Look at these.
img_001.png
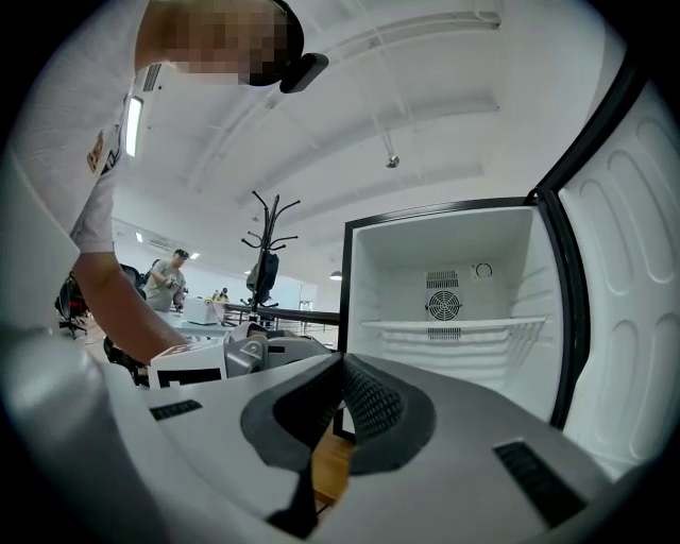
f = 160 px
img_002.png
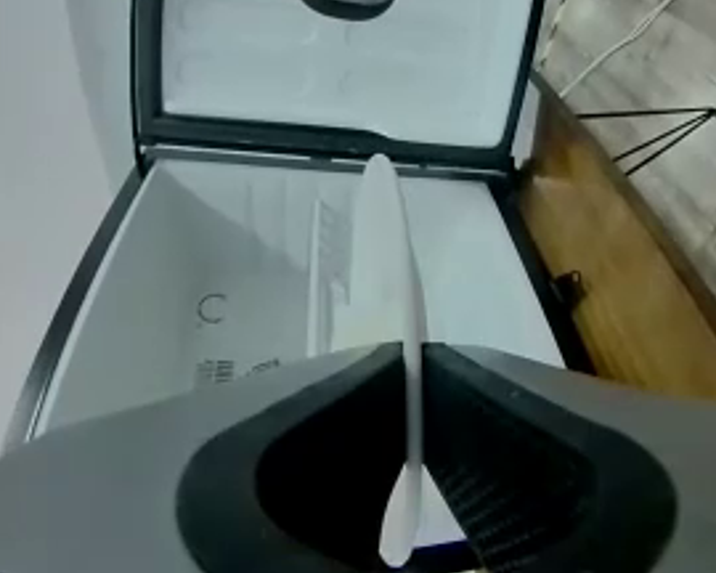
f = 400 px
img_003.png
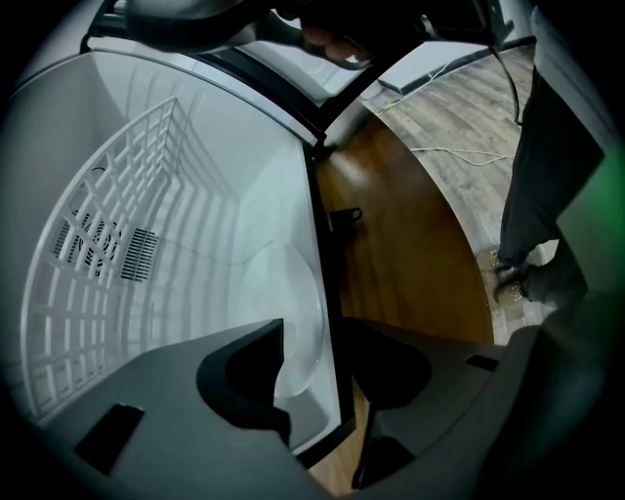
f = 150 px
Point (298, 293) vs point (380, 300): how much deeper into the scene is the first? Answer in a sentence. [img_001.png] Along the optical axis, point (298, 293) lies beyond point (380, 300) by 15.3 feet.
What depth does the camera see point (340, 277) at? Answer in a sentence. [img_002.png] The distance between the lens and point (340, 277) is 2.2 feet.
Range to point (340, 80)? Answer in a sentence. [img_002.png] Looking through the camera, point (340, 80) is about 1.5 feet away.
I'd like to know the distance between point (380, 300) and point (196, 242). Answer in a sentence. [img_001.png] From point (380, 300) to point (196, 242) it is 18.1 feet.
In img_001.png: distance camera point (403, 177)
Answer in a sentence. The scene depth at point (403, 177) is 9.8 feet.
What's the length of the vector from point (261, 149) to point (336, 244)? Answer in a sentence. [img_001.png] As the crow flies, point (261, 149) to point (336, 244) is 11.4 feet.
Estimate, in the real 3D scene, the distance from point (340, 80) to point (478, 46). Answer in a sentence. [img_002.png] From point (340, 80) to point (478, 46) it is 0.6 feet.
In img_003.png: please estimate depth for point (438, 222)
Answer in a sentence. Point (438, 222) is at a depth of 0.4 feet.
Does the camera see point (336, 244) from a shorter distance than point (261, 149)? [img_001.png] no
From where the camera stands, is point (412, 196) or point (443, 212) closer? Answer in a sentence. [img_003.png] When point (412, 196) and point (443, 212) are compared by distance to the camera, the closer is point (443, 212).
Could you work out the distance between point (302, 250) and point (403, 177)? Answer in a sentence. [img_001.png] Between point (302, 250) and point (403, 177), the distance is 12.0 feet.
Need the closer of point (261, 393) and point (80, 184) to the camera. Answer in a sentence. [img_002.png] In the depth comparison of point (261, 393) and point (80, 184), the closer one is point (261, 393).
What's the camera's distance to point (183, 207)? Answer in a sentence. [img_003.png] The distance from the camera to point (183, 207) comes out to 0.8 feet.
